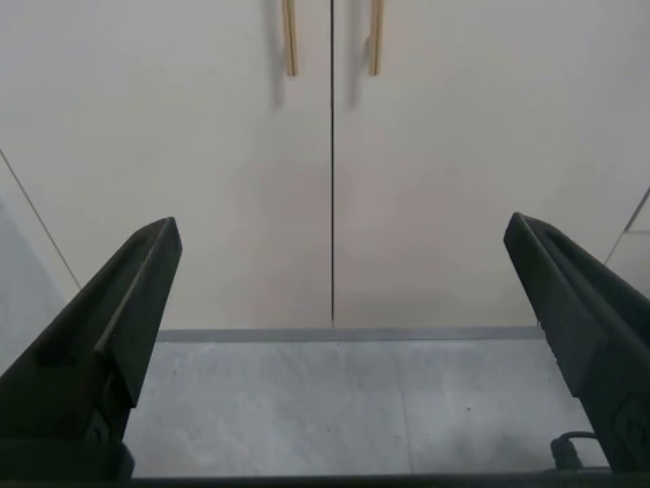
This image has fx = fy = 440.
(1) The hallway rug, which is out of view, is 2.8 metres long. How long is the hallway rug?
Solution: The hallway rug is 2.8 metres long.
(2) How far is the point at (515, 113) from where the picture was taken in millimeters?
Solution: It's roughly 457 mm from the lens.
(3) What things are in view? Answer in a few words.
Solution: Cabinet doors, handles, floor, black gripper fingers
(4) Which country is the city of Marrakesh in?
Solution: Marrakesh is in Morocco.
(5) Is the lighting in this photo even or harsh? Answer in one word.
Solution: Even
(6) Work out how far the double cabinet doors seen at (332, 161) is from the camera's viewpoint. (in millimeters)
Solution: It's about 498 mm away.
(7) Hey, which is nearer the camera, the point at (589, 190) or the point at (119, 114)?
Solution: Pretty sure it's the point at (119, 114).
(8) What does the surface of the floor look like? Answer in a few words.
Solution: Mottled grey with faint marks
